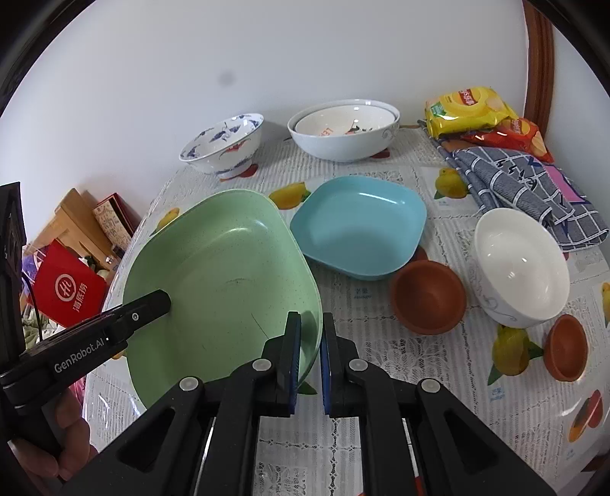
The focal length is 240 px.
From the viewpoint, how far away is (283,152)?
1.442 ft

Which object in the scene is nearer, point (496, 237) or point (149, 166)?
point (496, 237)

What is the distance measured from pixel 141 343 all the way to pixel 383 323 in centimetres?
20.3

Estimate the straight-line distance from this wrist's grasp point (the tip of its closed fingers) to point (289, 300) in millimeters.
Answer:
20

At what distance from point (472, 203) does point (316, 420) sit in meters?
0.33

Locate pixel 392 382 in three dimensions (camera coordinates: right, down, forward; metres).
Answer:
(0.028, 0.041, 0.068)

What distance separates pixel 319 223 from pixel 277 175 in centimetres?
15.7

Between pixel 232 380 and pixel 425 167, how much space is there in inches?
14.59

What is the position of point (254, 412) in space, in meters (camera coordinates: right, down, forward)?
(-0.016, 0.044, 0.056)

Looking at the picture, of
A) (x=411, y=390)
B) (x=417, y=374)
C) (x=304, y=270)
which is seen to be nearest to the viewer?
(x=411, y=390)

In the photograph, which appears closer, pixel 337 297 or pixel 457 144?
pixel 337 297

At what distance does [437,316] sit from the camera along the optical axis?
0.18 metres

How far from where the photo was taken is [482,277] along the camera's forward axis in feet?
0.50

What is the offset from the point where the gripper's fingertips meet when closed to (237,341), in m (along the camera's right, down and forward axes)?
(-0.046, 0.014, 0.006)

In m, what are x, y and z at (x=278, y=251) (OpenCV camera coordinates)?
(-0.020, -0.006, 0.154)

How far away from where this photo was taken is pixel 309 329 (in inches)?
4.56

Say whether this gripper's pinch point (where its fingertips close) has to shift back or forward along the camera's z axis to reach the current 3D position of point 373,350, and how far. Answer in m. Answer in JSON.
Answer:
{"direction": "forward", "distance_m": 0.065}

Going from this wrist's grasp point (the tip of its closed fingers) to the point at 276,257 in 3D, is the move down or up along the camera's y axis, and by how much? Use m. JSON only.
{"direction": "up", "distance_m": 0.038}

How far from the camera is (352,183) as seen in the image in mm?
299

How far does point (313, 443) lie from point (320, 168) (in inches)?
14.95

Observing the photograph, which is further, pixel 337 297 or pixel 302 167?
pixel 302 167

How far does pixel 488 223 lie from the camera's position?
0.18 meters

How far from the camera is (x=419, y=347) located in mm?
185

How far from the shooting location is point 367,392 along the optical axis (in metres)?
0.06

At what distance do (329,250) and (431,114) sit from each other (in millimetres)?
337

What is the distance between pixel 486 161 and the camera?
0.758ft

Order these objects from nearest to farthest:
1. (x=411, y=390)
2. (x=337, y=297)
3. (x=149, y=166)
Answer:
(x=411, y=390), (x=337, y=297), (x=149, y=166)
